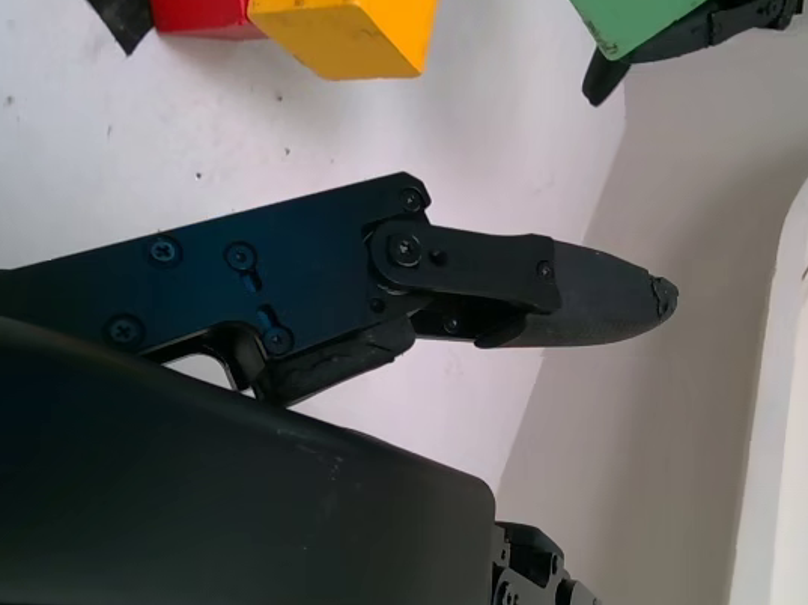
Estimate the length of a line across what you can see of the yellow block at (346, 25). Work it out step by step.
True span ≈ 6.1 cm
Edges: (258, 25), (431, 25)
Apparent span = 431 - 258 = 173 px
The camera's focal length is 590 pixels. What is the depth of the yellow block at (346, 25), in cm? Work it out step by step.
Depth = focal length * true span / apparent span = 590 * 6.1 / 173 = 20.8 cm
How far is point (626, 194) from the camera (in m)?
1.128
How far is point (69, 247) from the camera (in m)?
0.210
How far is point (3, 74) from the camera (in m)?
0.183
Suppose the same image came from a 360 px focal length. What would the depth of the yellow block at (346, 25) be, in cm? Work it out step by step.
Depth = focal length * true span / apparent span = 360 * 6.1 / 173 = 12.7 cm
